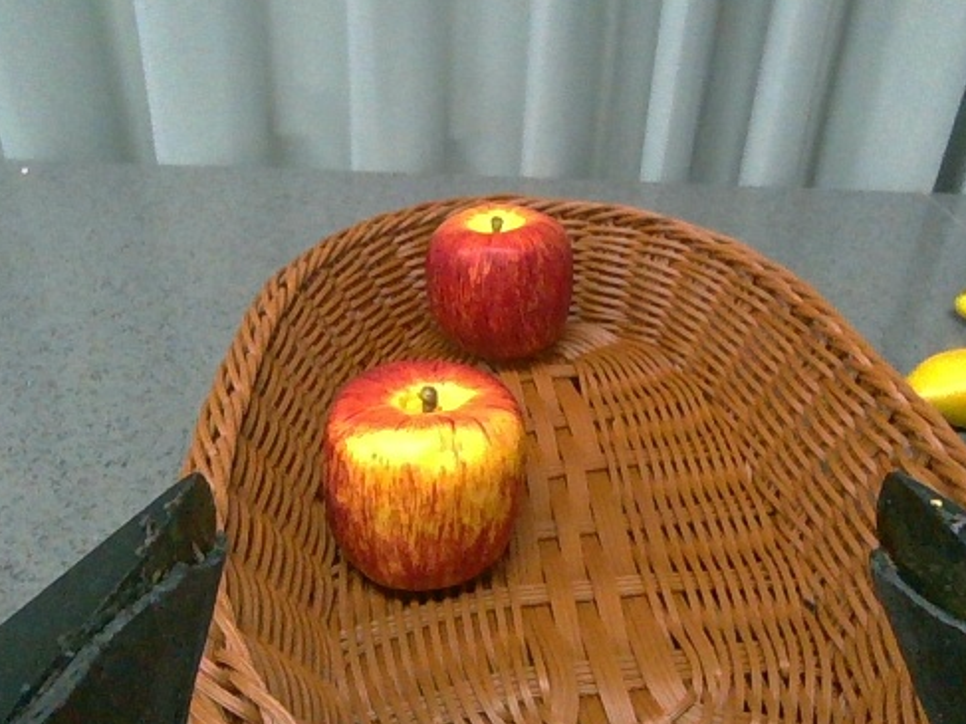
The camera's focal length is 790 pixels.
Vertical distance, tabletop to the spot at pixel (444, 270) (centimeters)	6.6
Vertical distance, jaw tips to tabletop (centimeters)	15.1
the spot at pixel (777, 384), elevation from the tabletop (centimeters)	4.0
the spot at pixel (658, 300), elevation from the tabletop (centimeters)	3.7
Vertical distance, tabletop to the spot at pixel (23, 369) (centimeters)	0.0
